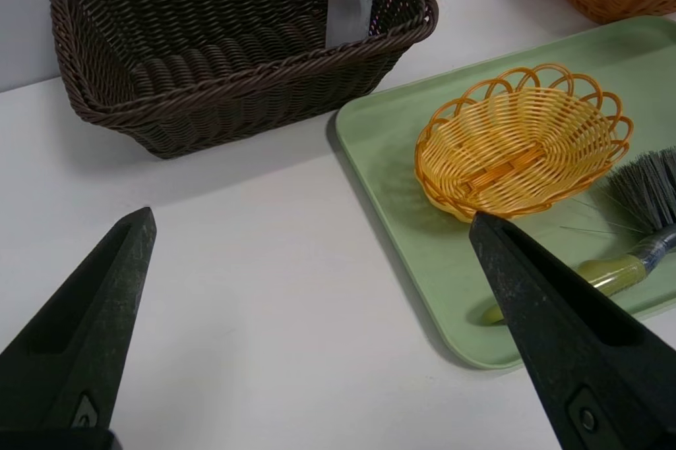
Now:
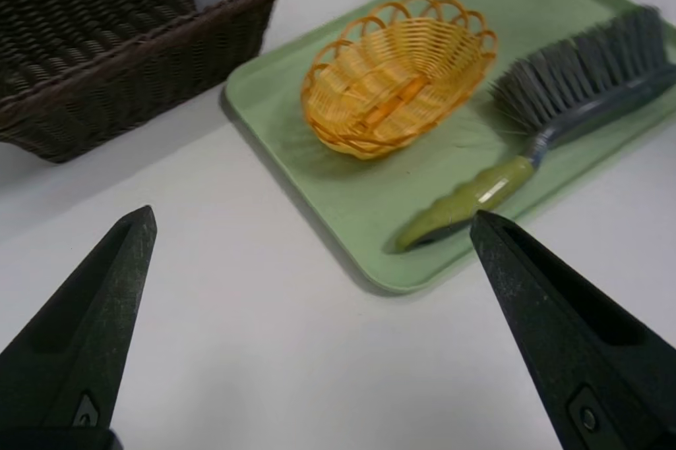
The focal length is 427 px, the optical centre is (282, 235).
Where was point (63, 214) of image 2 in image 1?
[160, 209]
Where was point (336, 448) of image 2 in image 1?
out of view
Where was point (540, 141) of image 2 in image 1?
[658, 244]
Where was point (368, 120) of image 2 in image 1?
[475, 182]
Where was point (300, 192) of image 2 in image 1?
[393, 240]
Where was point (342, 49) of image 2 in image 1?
[464, 106]
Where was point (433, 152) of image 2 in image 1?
[535, 228]
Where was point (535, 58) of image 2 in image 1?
[670, 156]
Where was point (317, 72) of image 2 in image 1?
[435, 126]
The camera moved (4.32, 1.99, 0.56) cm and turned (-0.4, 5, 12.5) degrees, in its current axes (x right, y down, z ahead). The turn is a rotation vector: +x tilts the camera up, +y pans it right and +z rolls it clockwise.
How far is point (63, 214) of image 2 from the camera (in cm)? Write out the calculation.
In image 1: (160, 209)
Lens distortion: small
Corrected for the turn = (160, 209) rotated by (0.4, -5, -12.5) degrees = (116, 237)
Disparity in x = 116 - 63 = 53 px
Pixels from centre = 116 - 282 = -166 px
Depth = (focal length × move right - pixels from centre × move ahead) / disparity = (427 × 4.32 - (-166) × 0.56) / 53 = (1844.64 - (-92.96)) / 53 = 1937.6 / 53 = 36.6 cm
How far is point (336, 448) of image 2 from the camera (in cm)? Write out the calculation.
In image 1: out of view, so can't triangulate
Depth ≈ 26.6 cm
